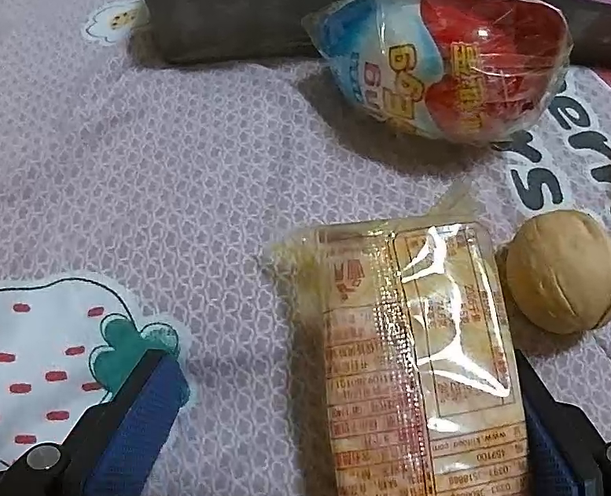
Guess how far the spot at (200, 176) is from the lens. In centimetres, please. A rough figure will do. approximately 14 cm
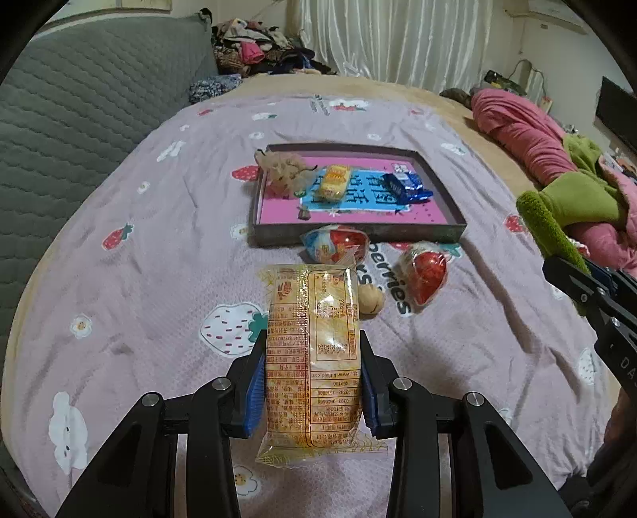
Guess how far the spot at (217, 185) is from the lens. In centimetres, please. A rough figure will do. approximately 38 cm
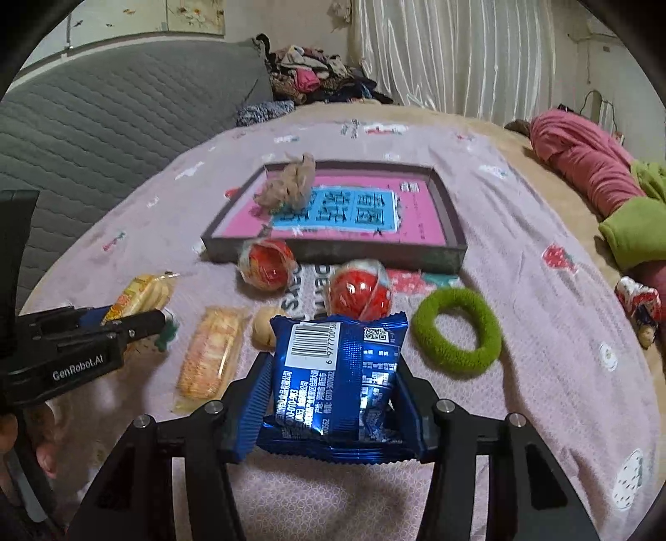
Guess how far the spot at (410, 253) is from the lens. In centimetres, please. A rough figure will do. approximately 25 cm
